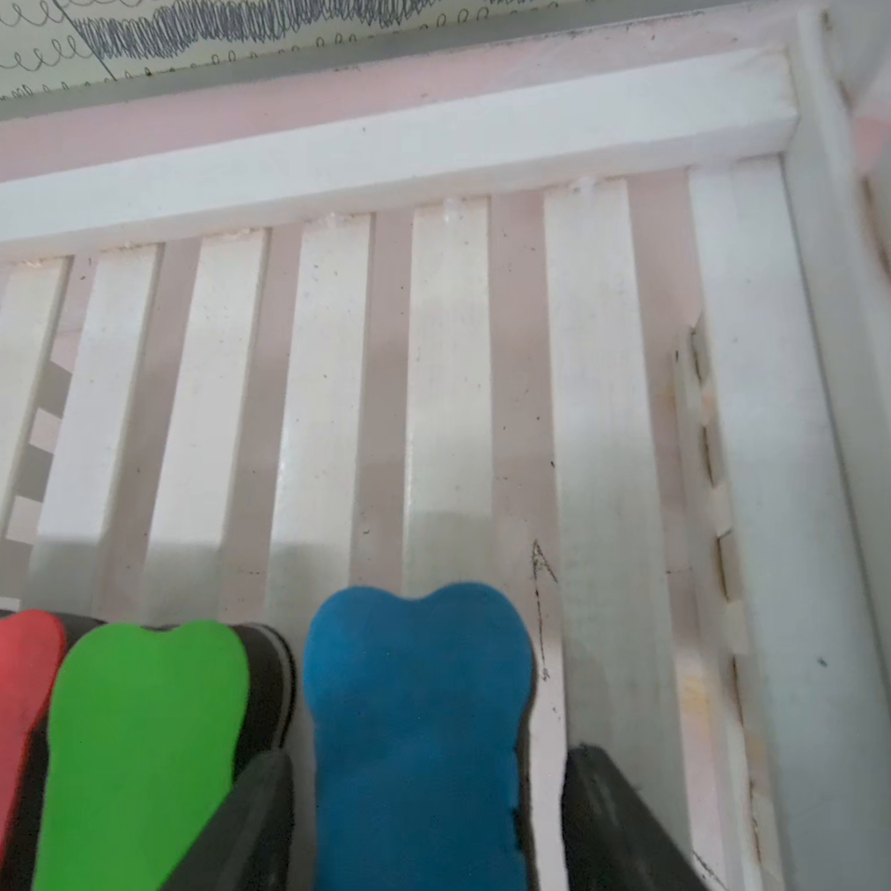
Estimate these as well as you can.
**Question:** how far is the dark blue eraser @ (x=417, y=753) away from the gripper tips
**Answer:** ~0.010 meters

